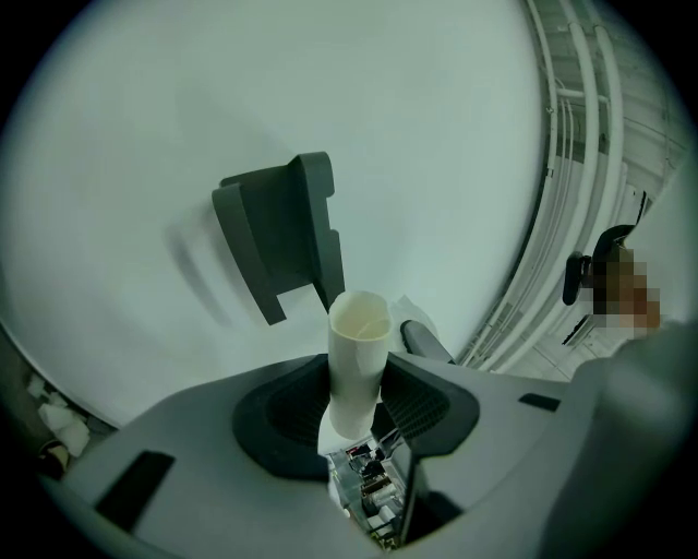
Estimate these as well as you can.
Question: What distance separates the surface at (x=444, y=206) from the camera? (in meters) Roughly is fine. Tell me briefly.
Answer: The depth of the surface at (x=444, y=206) is 0.29 m.

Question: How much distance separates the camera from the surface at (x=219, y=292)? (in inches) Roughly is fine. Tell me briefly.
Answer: The estimated depth of the surface at (x=219, y=292) from the camera is 7 in.

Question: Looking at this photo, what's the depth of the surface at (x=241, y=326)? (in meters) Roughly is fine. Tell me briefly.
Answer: The distance between the lens and the surface at (x=241, y=326) is 0.23 m.

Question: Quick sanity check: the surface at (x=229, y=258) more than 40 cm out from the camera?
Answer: no

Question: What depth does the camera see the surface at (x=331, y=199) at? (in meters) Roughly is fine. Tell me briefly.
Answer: Along the camera's viewing axis, the surface at (x=331, y=199) is 0.20 m out.

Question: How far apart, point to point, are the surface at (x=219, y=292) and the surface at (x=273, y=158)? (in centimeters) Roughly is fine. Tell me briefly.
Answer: As the crow flies, the surface at (x=219, y=292) to the surface at (x=273, y=158) is 18 cm.

